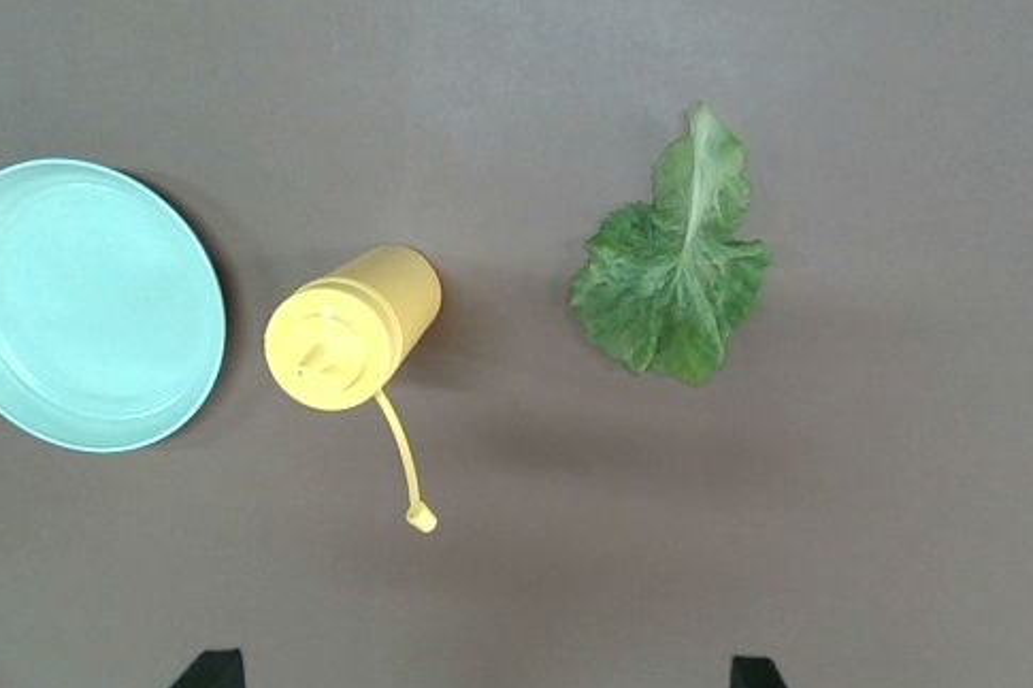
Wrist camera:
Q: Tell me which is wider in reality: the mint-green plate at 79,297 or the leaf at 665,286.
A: the mint-green plate
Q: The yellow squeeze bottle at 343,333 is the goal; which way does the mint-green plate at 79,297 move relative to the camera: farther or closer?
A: closer
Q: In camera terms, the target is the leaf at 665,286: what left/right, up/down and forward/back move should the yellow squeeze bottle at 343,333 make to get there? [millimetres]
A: right: 171 millimeters; up: 37 millimeters; forward: 142 millimeters
